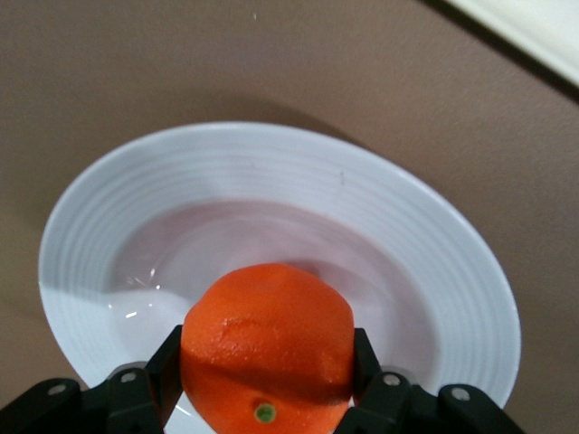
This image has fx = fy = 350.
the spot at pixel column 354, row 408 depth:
9.3 centimeters
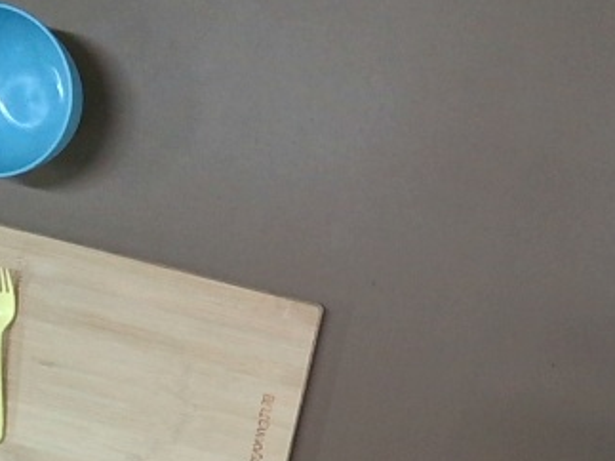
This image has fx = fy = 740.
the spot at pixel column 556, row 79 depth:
59.0 centimeters
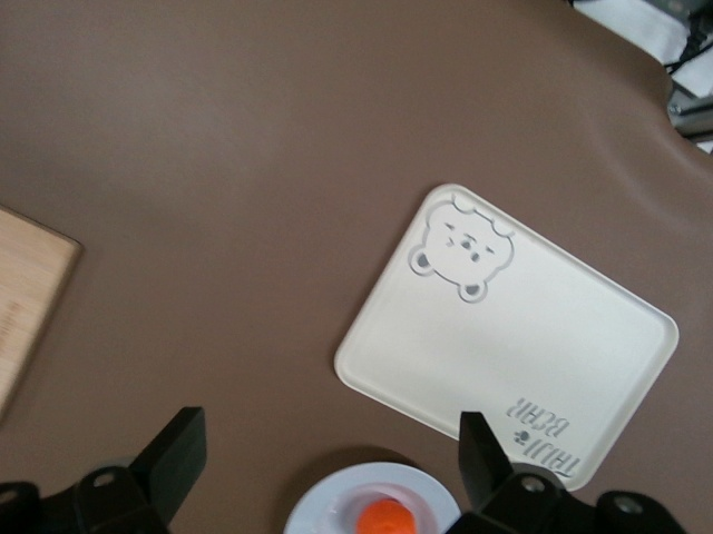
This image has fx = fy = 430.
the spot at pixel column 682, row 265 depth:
53.9 centimeters
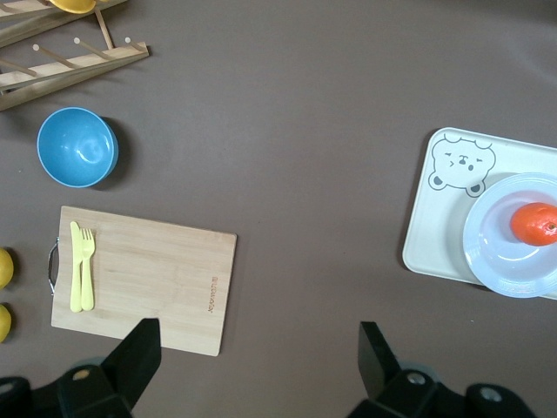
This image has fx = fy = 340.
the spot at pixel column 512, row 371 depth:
63.6 centimeters
